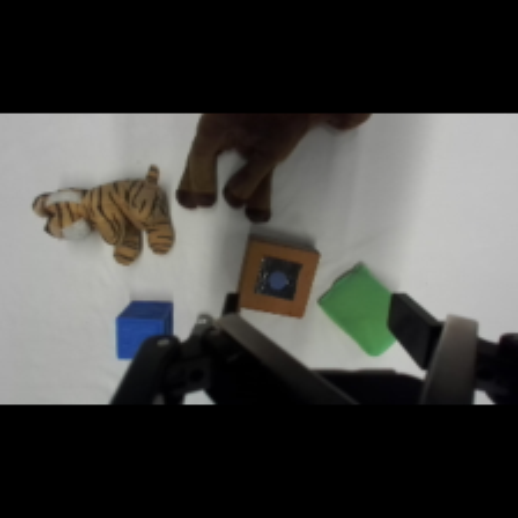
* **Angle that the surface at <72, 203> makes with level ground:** 27 deg
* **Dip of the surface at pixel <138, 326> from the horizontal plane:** 2 deg
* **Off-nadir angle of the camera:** 13 deg
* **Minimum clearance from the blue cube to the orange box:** 3.5 inches
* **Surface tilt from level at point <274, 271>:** 1 deg
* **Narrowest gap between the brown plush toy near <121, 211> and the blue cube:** 2.2 inches
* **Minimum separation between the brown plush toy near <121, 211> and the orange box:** 3.4 inches
